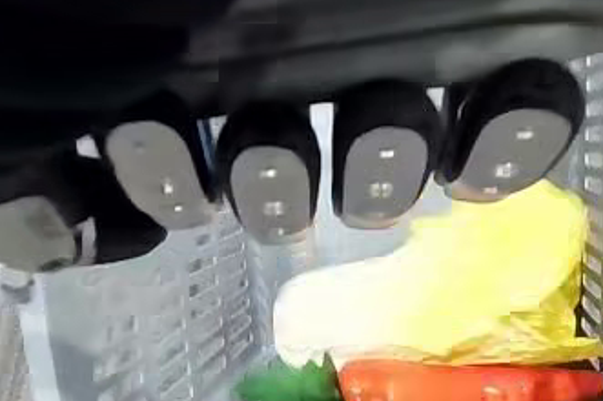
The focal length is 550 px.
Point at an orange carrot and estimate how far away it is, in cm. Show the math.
Location: (392, 396)
Edges: (343, 397), (598, 397)
Size in the image = 598 - 343 = 255 px
Physical size: about 14.2 cm
Depth = focal length * physical size / size in the image = 550 * 14.2 / 255 = 30.6 cm
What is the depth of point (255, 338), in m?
0.404
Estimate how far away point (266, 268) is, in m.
0.423
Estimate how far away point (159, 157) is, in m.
0.086
